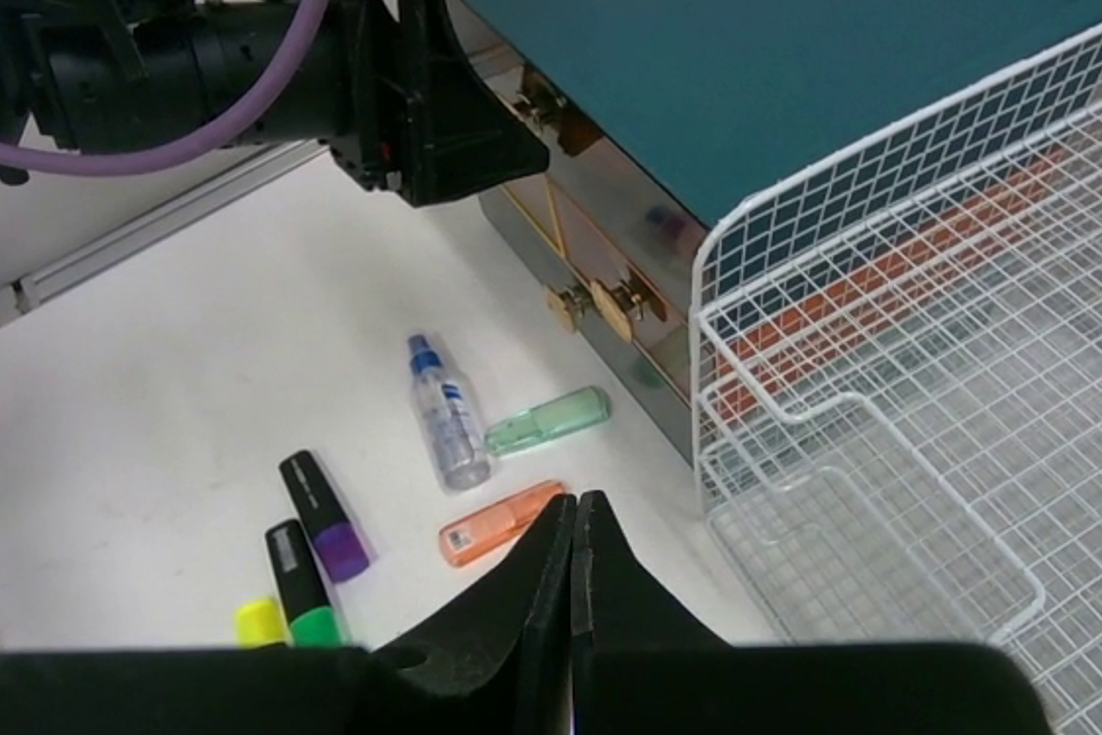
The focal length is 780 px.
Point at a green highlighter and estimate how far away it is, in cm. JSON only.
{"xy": [575, 412], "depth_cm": 52.2}
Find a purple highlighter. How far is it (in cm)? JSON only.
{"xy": [332, 532], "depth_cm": 49.0}
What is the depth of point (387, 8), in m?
0.317
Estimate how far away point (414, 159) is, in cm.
33.6
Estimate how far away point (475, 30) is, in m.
0.423
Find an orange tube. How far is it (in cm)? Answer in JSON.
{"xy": [479, 532], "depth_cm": 48.2}
